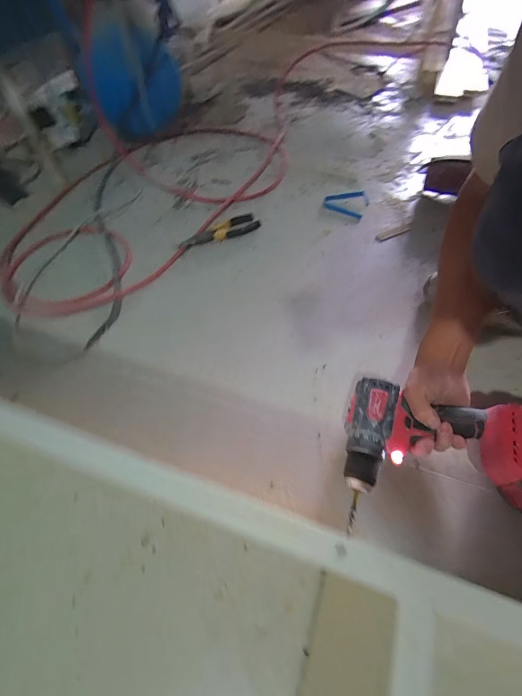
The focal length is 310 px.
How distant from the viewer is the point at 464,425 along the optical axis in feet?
1.241

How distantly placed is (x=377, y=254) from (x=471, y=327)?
0.319 meters

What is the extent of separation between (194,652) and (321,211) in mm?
797

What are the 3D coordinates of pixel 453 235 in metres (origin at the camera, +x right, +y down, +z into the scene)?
(0.241, -0.141, 0.388)

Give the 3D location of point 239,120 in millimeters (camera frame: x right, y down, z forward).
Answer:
(-69, -739, 1033)

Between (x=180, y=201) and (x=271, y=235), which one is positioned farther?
(x=180, y=201)

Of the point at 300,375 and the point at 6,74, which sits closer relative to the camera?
the point at 300,375

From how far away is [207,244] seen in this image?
68.3 cm

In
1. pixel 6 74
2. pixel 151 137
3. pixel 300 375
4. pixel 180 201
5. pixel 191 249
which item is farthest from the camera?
pixel 6 74

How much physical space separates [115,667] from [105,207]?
83.5 cm

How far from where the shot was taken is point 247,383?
19.97 inches

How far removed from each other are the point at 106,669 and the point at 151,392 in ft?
1.062

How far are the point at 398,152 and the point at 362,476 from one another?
939mm

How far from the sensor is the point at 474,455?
0.419m

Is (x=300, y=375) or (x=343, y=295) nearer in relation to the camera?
(x=300, y=375)

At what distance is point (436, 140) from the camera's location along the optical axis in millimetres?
906

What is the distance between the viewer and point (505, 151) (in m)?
0.232

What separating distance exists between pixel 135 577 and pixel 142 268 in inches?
23.84

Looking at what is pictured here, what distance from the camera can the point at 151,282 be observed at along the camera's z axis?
0.613 meters

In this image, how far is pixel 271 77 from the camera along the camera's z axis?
125.0 centimetres

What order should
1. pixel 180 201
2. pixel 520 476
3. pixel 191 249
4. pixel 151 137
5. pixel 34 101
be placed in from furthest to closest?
1. pixel 34 101
2. pixel 151 137
3. pixel 180 201
4. pixel 191 249
5. pixel 520 476

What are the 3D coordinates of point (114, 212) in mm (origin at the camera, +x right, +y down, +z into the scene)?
(-349, -322, 760)

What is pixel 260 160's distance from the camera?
88.8cm
